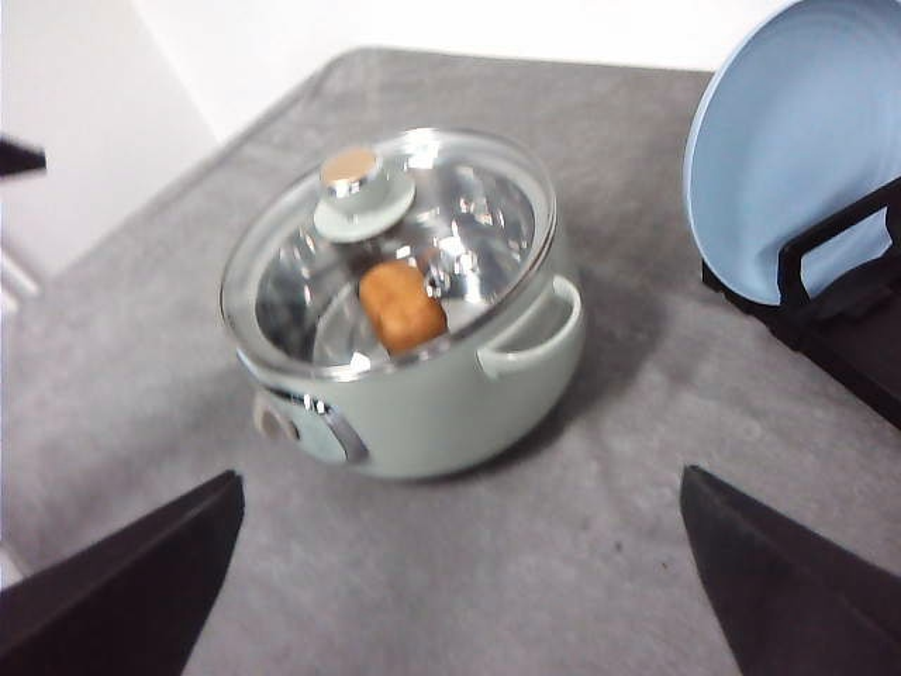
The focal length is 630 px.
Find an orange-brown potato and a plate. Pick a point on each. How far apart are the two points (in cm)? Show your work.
Orange-brown potato: at (408, 317), depth ≈ 44.4 cm
Plate: at (796, 127), depth ≈ 42.8 cm
Offset across the image ≈ 29.0 cm
Depth offset = 44.4 - 42.8 = 1.6 cm
Total distance = √(offset across the image² + depth offset²) = √(29.0² + 1.6²) = 29.0 cm
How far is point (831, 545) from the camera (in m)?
0.091
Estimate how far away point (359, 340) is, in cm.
52.7
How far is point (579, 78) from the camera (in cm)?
77.4
